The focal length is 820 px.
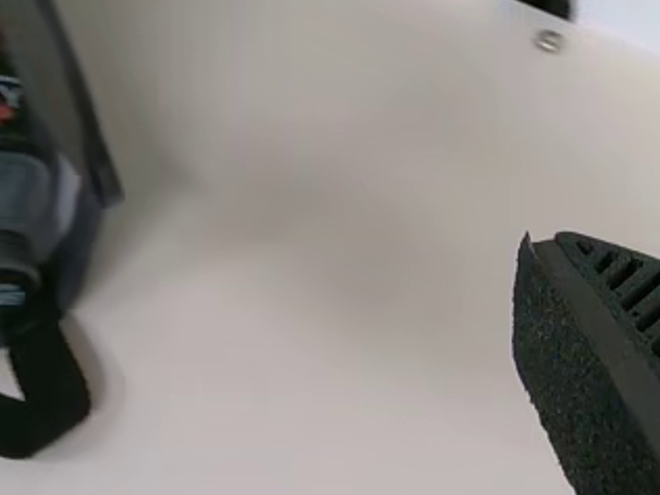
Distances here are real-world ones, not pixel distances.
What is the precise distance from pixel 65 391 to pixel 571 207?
0.237 meters

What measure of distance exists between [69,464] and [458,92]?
250 mm

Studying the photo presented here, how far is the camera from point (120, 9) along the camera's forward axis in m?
0.444

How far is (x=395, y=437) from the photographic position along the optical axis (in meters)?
0.335

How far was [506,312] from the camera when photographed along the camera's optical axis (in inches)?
14.13

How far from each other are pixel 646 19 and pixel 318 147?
17.5 centimetres

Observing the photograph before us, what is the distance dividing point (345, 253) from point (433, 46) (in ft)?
0.422

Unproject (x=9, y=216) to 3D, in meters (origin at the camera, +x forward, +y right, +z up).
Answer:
(0.331, -0.132, 0.013)

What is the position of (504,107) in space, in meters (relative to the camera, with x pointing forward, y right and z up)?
(0.408, 0.086, 0.070)

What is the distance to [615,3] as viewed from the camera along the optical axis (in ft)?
1.340

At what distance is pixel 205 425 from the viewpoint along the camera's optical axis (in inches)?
13.32

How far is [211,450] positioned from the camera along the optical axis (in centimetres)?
33.4

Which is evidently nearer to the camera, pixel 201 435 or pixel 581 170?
pixel 201 435

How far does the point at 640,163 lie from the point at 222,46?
21.7cm

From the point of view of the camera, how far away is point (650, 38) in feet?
1.356

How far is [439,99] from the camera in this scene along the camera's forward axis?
0.411 m

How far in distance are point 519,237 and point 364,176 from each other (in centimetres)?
7.6

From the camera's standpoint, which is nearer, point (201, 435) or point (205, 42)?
point (201, 435)

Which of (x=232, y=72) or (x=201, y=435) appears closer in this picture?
(x=201, y=435)

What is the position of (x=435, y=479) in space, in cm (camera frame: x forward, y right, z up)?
(32.8, 4.1, -9.0)

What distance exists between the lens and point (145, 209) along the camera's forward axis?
38.5 centimetres
